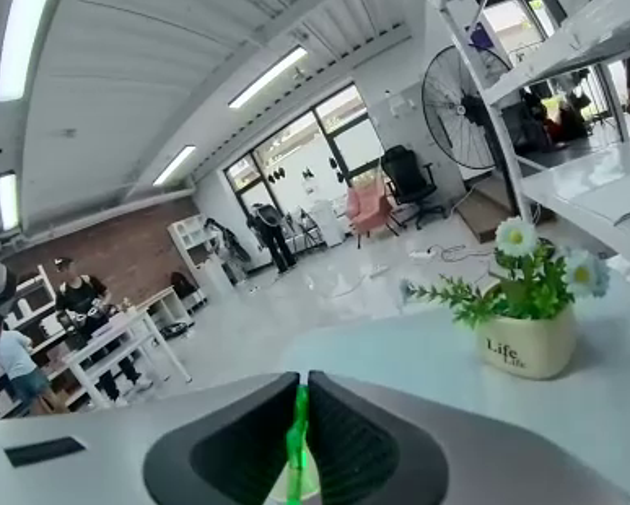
Point to the cream pot. Write None for anything that's not in the picture.
column 525, row 334
From where this photo was taken, how far away is the point at column 254, row 313 (feet)? A rough figure will do. Tell me briefly.
About 10 feet.
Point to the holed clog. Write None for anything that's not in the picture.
None
